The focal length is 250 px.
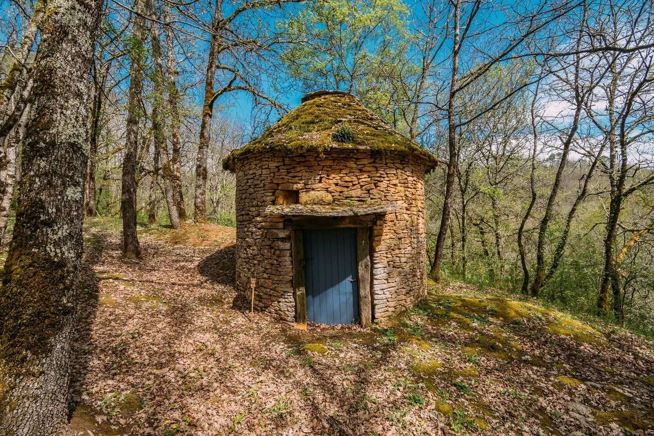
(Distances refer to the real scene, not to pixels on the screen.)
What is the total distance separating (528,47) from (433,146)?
8746 mm

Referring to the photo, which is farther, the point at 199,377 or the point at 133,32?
the point at 133,32

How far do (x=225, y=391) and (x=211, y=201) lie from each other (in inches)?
781

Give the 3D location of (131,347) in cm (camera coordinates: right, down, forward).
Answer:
(-294, 196, 373)

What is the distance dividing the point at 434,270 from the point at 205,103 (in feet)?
37.4

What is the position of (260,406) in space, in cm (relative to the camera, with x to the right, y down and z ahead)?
(-83, 236, 310)

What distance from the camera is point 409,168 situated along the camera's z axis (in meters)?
5.71

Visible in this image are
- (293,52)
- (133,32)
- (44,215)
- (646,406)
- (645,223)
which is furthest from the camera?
(645,223)

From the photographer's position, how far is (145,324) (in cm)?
431

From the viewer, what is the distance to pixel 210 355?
3.93 m

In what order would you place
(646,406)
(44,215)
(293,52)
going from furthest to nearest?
(293,52)
(646,406)
(44,215)

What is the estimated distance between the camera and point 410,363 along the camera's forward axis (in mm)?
4020

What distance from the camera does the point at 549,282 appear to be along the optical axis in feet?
31.7

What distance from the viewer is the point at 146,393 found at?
3055mm

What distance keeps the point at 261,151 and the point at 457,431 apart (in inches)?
214

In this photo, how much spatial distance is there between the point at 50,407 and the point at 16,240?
153 centimetres

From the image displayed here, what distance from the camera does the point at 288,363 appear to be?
393 centimetres

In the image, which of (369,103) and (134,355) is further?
(369,103)

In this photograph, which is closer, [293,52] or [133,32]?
[133,32]

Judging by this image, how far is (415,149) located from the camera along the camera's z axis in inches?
215

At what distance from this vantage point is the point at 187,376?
11.3 ft

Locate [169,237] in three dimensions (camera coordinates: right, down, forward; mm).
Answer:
(-6360, 805, 10031)

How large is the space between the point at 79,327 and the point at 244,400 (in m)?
2.88
